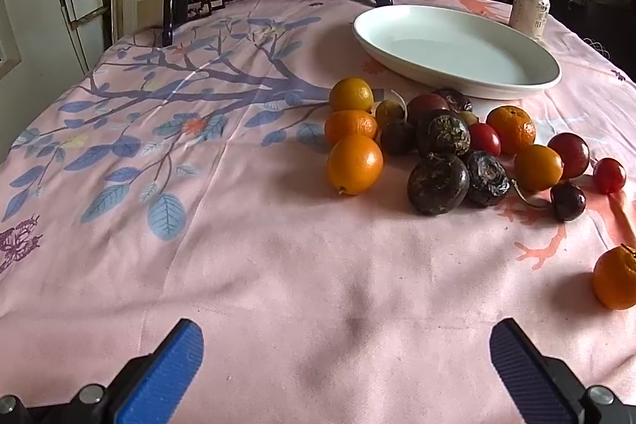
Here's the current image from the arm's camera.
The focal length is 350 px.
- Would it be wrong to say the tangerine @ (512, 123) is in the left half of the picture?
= yes
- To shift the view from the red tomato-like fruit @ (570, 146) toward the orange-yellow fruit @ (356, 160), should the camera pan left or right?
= left
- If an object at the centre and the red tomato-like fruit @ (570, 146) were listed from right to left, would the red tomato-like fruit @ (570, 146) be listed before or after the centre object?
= before
